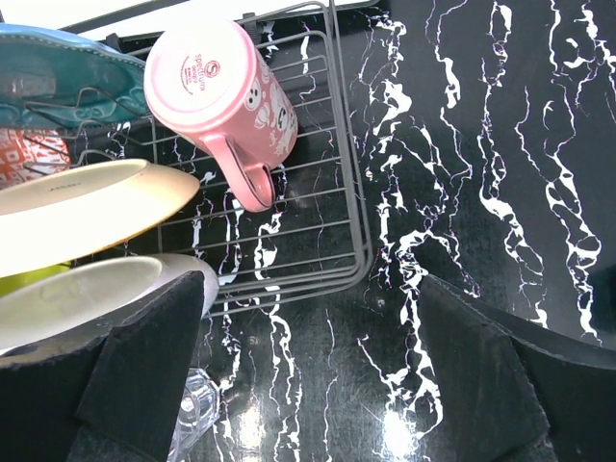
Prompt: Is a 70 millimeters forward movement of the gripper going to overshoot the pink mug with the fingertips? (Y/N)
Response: N

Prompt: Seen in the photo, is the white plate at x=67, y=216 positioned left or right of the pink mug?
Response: left

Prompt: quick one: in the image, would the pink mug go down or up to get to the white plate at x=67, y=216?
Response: down

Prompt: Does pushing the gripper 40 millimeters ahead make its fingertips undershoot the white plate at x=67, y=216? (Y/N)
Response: Y

